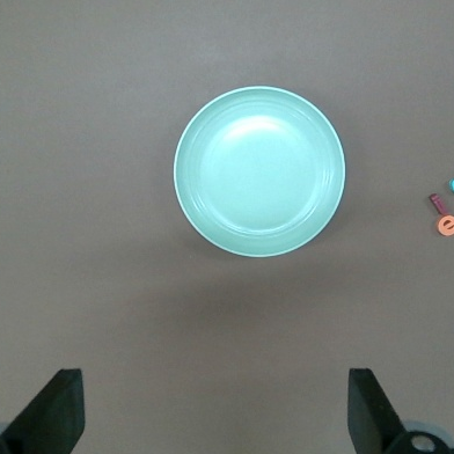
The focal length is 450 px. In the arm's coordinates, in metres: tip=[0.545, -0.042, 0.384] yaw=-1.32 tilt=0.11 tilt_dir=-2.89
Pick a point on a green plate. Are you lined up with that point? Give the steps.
Green plate: at (260, 169)
Where the gripper would land: (236, 199)
Gap right in the image ≈ 0.029 m
Gap up in the image ≈ 0.035 m
Image right, in the arm's axes = (cos(yaw), sin(yaw)) = (cos(-1.32), sin(-1.32)) = (0.248, -0.969)
Image up, in the arm's axes = (-sin(yaw), cos(yaw)) = (0.969, 0.248)
Move = gap right · image right + gap up · image up = 0.029 · (0.248, -0.969) + 0.035 · (0.969, 0.248) = (0.041, -0.019) m
New position = tip + move = (0.545, -0.042) + (0.041, -0.019) = (0.586, -0.061) m
Distance to move = √(0.041² + (-0.019)²) = 0.045 m
Lined up (within 0.02 m)? 0.045 ≥ 0.02, so no
